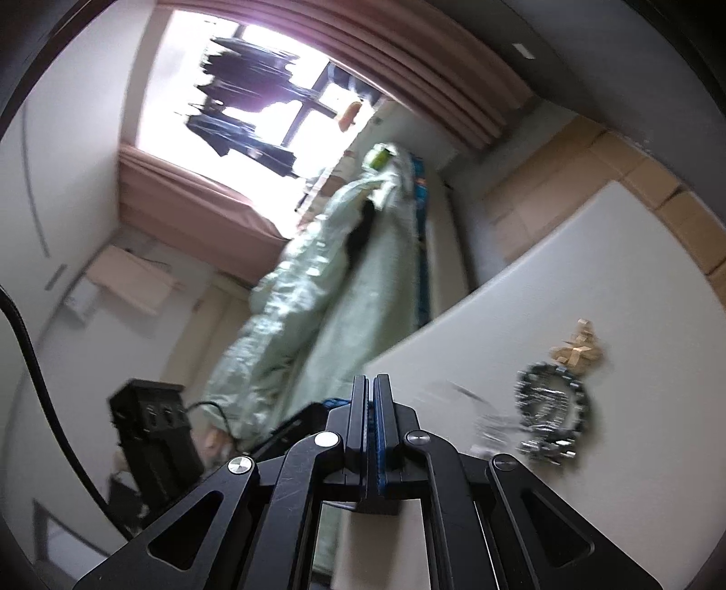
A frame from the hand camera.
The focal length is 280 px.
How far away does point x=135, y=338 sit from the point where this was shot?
The depth is 177.4 cm.
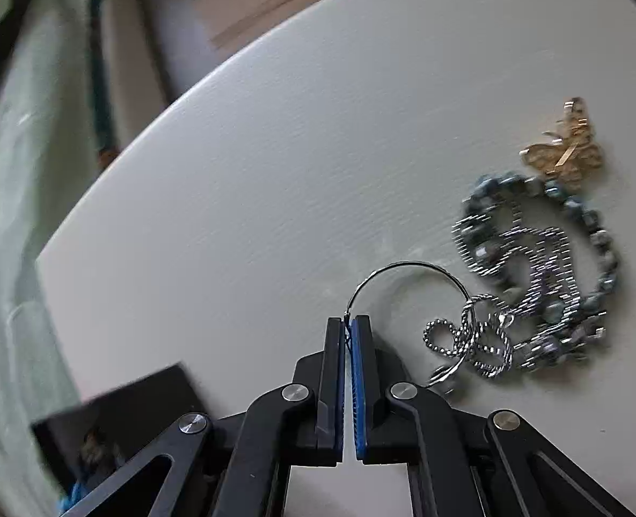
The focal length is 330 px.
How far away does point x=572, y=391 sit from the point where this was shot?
The depth is 9.2 cm.
